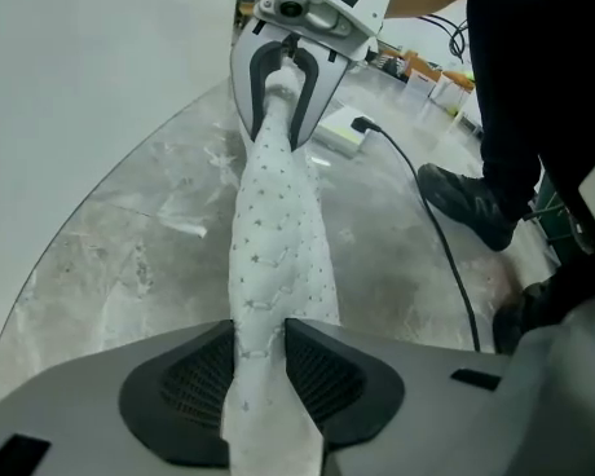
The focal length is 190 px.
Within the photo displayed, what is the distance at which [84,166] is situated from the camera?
14.5cm

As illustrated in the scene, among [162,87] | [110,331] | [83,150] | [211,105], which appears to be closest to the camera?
[110,331]

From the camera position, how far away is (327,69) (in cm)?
13.6

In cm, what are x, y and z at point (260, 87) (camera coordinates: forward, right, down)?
(14.6, -2.9, -13.6)

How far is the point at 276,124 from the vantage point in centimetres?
15.9

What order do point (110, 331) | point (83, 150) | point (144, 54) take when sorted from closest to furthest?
point (110, 331)
point (83, 150)
point (144, 54)

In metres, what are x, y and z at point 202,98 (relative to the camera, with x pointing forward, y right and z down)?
(0.371, -0.220, -0.341)

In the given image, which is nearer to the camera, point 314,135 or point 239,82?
point 239,82

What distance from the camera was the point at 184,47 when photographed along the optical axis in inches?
9.63

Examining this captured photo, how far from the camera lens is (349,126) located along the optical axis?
40.0 cm

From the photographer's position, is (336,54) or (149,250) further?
(149,250)

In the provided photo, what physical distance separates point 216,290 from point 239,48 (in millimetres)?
219

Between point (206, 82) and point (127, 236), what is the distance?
1.526 ft

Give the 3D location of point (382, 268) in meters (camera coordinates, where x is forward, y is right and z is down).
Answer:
(0.243, 0.106, 0.038)

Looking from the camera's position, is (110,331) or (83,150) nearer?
(110,331)

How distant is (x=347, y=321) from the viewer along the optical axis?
0.194 m

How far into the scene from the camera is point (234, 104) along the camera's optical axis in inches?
15.34

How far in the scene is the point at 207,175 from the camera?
0.240 m

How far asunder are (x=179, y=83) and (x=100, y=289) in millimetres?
407

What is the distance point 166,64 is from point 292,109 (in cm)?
29.0

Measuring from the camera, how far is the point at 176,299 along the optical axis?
0.151 metres

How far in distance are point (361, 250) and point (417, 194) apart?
23.2 centimetres

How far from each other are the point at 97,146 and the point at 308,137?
26.9 cm
